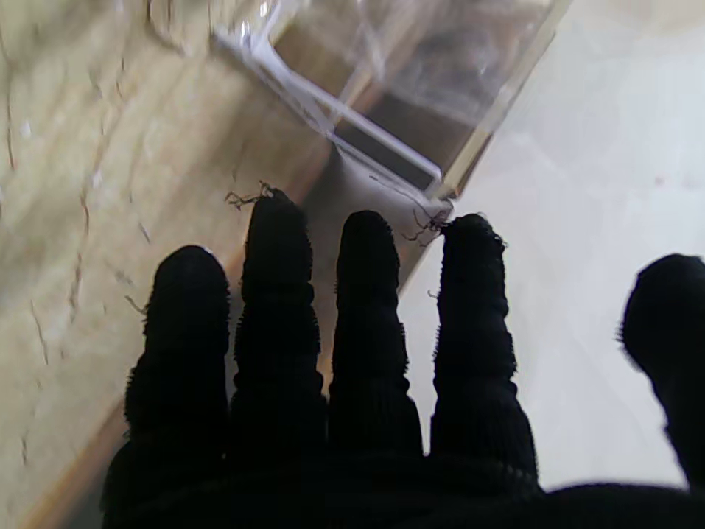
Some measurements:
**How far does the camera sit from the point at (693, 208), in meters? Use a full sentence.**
Seen from the camera, the point at (693, 208) lies at a depth of 0.708 meters.

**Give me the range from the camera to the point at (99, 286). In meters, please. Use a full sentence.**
The distance from the camera to the point at (99, 286) is 0.323 meters.

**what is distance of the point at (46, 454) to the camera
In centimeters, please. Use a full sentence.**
The z-distance from the camera to the point at (46, 454) is 39.9 centimeters.

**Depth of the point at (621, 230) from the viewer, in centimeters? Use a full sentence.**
The point at (621, 230) sits 69.0 centimeters from the camera.

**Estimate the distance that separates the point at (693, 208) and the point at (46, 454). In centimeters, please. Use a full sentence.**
Between the point at (693, 208) and the point at (46, 454), the distance is 100.4 centimeters.

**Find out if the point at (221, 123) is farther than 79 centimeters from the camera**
no

